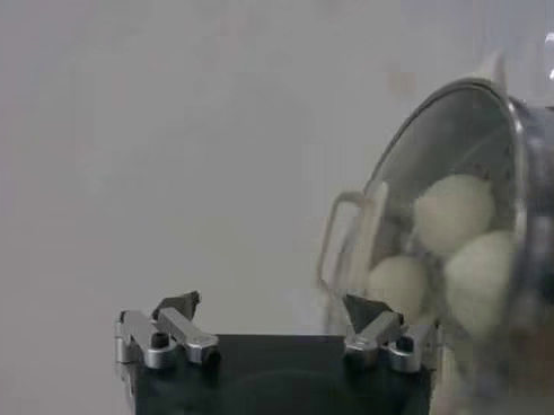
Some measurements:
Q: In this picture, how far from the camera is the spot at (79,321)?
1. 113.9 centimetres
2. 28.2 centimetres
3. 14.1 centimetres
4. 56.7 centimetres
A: 4
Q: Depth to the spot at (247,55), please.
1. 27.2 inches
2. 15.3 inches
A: 1
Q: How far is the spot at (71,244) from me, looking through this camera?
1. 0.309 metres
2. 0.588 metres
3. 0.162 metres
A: 2
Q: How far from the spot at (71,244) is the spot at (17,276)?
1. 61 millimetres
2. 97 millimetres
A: 2
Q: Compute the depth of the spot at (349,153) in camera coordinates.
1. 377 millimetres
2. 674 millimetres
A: 2
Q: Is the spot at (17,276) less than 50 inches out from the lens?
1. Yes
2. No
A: 1
